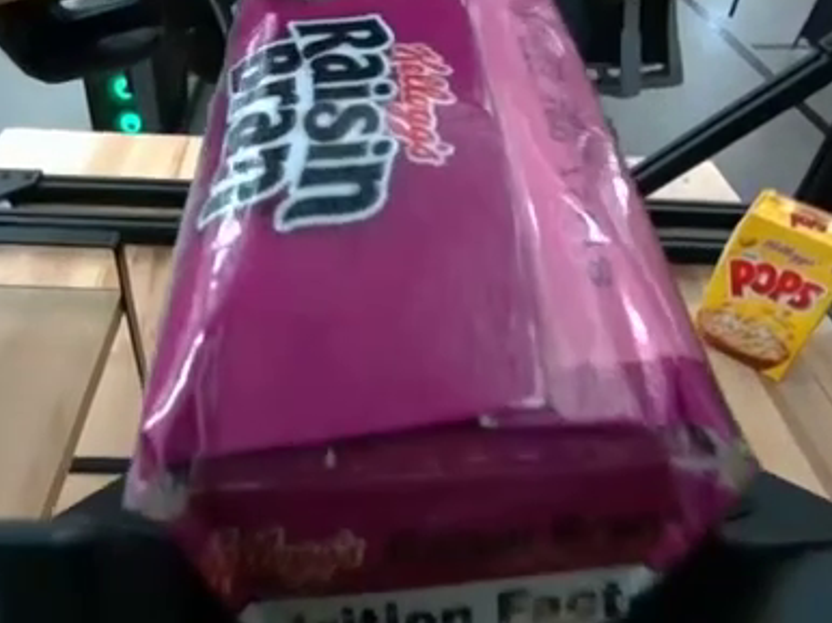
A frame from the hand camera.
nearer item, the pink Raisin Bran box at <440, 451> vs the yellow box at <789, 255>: pink Raisin Bran box
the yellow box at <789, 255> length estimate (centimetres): 13
